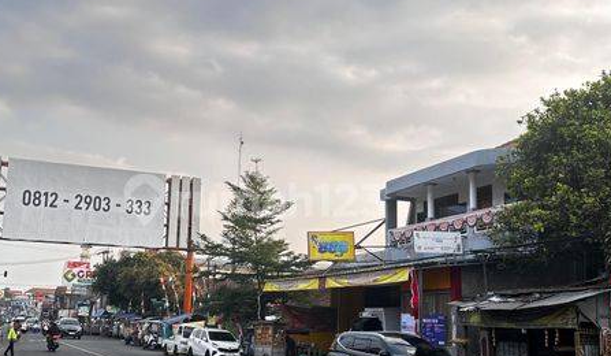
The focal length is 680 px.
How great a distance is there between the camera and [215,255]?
118 ft

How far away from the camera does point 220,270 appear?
36.3m

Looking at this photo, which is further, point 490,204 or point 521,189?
point 490,204

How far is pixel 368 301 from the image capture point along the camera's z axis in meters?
32.6

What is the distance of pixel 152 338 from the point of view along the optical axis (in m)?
45.4

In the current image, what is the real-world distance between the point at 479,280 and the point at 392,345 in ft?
23.7

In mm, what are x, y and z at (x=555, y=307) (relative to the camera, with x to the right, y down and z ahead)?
(6720, 3497, 18700)

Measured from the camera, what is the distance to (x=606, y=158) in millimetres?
20833

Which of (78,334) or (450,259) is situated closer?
(450,259)

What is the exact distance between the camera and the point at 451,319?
24.5m

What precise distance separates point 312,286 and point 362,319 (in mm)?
2772

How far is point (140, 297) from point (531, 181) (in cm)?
5311

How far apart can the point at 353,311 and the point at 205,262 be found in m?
9.56

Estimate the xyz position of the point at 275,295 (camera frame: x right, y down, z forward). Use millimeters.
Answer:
(-1687, 6480, 37227)

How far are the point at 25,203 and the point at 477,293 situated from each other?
80.5ft

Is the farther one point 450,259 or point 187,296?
point 187,296

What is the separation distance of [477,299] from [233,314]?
56.8ft

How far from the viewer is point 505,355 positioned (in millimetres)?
22019

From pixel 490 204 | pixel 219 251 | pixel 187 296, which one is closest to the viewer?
pixel 490 204

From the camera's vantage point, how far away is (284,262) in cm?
3511

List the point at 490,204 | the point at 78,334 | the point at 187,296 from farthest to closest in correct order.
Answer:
the point at 78,334
the point at 187,296
the point at 490,204

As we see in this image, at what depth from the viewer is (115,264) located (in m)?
71.4

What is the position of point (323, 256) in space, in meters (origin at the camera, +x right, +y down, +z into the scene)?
(0.76, 3.45, 29.69)
